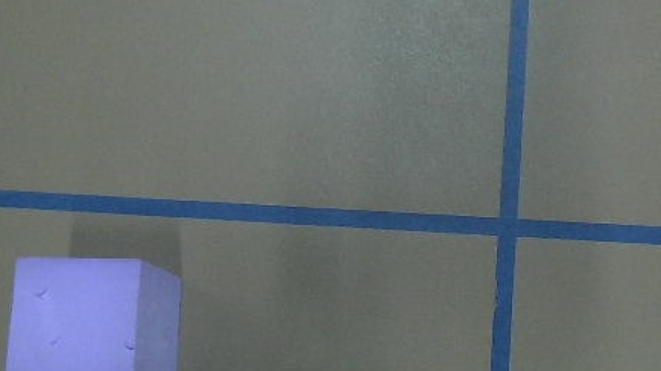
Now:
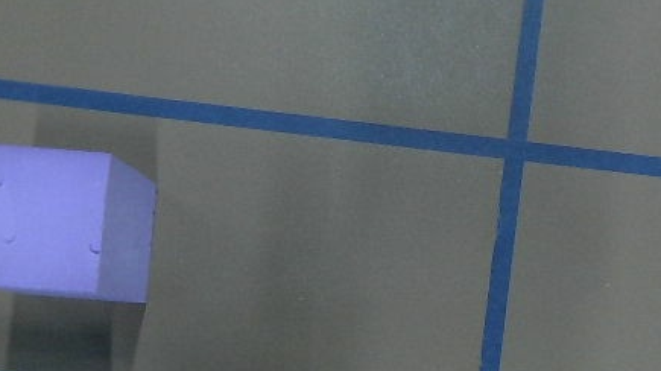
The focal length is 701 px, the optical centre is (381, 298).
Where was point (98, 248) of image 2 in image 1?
[132, 345]
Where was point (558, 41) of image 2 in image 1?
[540, 126]
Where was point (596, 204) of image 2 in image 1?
[585, 272]
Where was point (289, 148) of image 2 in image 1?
[300, 238]
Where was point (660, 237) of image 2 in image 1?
[647, 300]
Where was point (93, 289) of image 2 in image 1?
out of view
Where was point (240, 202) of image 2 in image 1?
[258, 290]
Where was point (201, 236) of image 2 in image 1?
[224, 323]
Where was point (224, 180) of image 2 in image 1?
[242, 270]
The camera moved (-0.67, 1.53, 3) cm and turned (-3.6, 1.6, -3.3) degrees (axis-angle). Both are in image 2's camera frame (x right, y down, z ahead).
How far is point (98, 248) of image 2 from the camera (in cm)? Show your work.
Match in image 1: (132, 345)
Lens distortion: small
With the camera's turn undone = (132, 345) rotated by (3.6, -1.6, 3.3) degrees = (109, 286)
Parallax in y = 286 - 248 = 38 px
Pixels from centre = 286 - 298 = -12 px
Depth = (focal length * move down - pixels from centre * move ahead) / parallax = (701 * 1.53 - (-12) * 3) / 38 = (1072.53 - (-36)) / 38 = 1108.53 / 38 = 29.2 cm
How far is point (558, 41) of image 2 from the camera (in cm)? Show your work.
Match in image 1: (540, 126)
Lens distortion: small
With the camera's turn undone = (540, 126) rotated by (3.6, -1.6, 3.3) degrees = (533, 89)
Parallax in y = 89 - 41 = 48 px
Pixels from centre = 89 - 298 = -209 px
Depth = (focal length * move down - pixels from centre * move ahead) / parallax = (701 * 1.53 - (-209) * 3) / 48 = (1072.53 - (-627)) / 48 = 1699.53 / 48 = 35.4 cm
